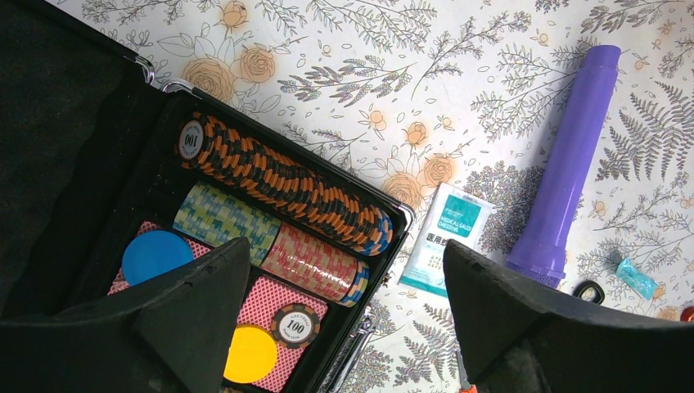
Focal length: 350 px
The purple handle stays where it is. Does the black case near 95,178 need to be moved left or right to reach it? Return JSON. Answer: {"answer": "right"}
Compared with the black case near 95,178, is the purple handle down or up in the picture? Return JSON. Answer: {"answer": "down"}
Would going 4.7 centimetres forward take the gripper's fingertips beyond the black case near 95,178? Return JSON. Answer: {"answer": false}
